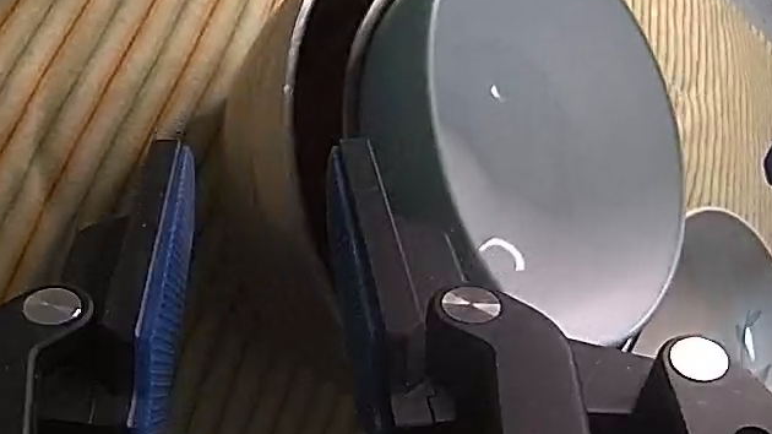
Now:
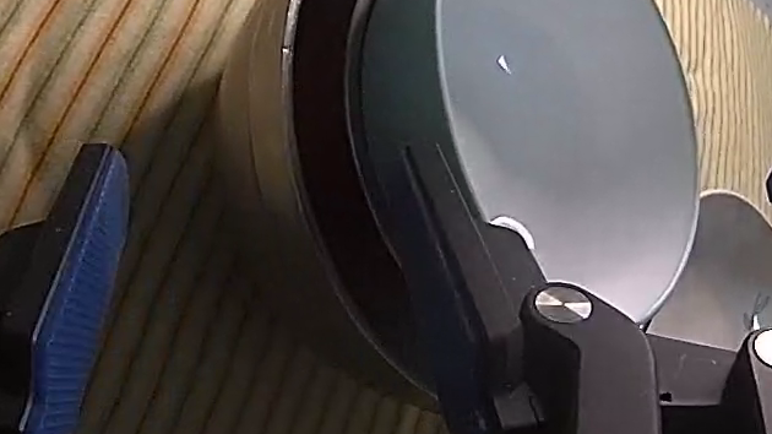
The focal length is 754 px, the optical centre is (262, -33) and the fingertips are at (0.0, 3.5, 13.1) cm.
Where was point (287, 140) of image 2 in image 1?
[289, 169]
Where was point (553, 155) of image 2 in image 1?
[542, 178]
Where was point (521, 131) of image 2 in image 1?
[512, 156]
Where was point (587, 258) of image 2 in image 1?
[577, 276]
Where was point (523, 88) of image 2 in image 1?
[514, 115]
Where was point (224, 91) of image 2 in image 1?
[229, 121]
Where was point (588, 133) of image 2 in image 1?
[575, 156]
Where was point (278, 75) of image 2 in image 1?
[280, 106]
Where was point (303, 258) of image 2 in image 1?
[302, 280]
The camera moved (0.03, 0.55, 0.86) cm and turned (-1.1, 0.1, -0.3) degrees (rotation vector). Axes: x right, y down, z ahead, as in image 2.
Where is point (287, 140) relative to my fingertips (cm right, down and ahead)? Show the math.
Match in image 1: (289, 169)
Lens distortion: too large to triangulate
Depth ≈ 14.2 cm
Right of the camera = (x − centre x) × depth / focal length = (287 − 262) × 14.2 / 754 = 0.5 cm
Down from the camera = (y − centre y) × depth / focal length = (140 − (-33)) × 14.2 / 754 = 3.3 cm
From the fingertips = (right, down, depth) − fingertips = (0.5, 3.3, 14.2) − (0.0, 3.5, 13.1) = (0.5, -0.2, 1.1) cm
Would the fingertips close on that exact spot? maybe
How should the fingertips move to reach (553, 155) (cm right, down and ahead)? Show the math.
Match in image 1: (542, 178)
Lens distortion: too large to triangulate
Depth ≈ 17.3 cm
Right of the camera ≈ 7.2 cm
Down from the camera ≈ 4.7 cm
From the fingertips = (right, down, depth) − fingertips = (7.2, 4.7, 17.3) − (0.0, 3.5, 13.1) = (7.2, 1.2, 4.2) cm
Would the fingertips close on that exact spot? no
